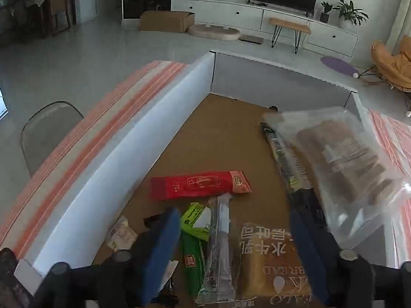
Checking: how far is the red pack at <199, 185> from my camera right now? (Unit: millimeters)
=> 280
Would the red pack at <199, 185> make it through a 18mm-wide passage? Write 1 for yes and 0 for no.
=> 0
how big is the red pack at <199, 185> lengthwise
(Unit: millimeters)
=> 128
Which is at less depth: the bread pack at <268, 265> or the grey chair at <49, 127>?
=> bread pack
